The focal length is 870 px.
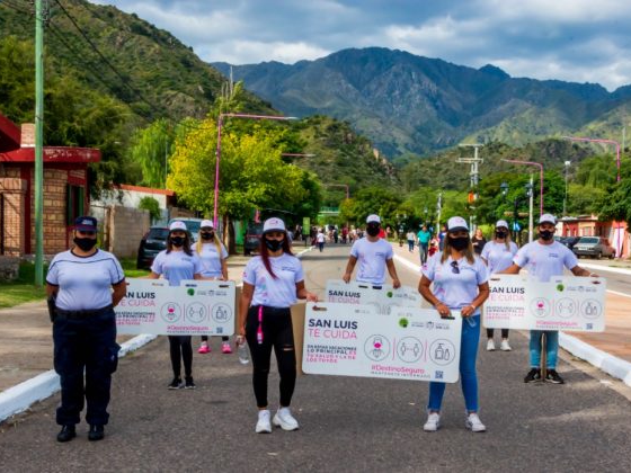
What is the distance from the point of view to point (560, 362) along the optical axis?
11518mm

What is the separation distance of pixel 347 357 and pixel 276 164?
132 ft

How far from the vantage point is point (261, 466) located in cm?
607

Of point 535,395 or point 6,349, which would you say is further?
point 6,349

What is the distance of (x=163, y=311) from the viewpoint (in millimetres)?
9760

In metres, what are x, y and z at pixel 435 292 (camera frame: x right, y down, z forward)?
(1.04, 0.48, 7.51)

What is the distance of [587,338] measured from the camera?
13.6 meters

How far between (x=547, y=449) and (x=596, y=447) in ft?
1.39

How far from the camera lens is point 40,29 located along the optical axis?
2041 centimetres

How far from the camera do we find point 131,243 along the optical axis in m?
40.2

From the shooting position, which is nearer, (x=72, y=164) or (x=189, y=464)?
(x=189, y=464)

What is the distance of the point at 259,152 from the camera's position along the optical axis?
153 ft

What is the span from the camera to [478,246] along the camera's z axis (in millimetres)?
17599

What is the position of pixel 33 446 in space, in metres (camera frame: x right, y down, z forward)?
(-2.14, 1.59, 6.70)

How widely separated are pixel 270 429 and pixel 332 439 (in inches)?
22.2

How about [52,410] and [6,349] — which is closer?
[52,410]

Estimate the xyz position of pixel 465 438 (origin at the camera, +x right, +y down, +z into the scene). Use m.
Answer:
(1.21, 1.63, 6.99)

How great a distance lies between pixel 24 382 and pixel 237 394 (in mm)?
2118

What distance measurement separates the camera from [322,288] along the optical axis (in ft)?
79.8

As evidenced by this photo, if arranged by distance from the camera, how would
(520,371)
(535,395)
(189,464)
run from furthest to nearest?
(520,371) > (535,395) > (189,464)

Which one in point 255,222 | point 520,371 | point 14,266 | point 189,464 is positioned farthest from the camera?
point 255,222

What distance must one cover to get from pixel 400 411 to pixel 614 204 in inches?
2013

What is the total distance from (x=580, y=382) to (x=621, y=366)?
0.64m
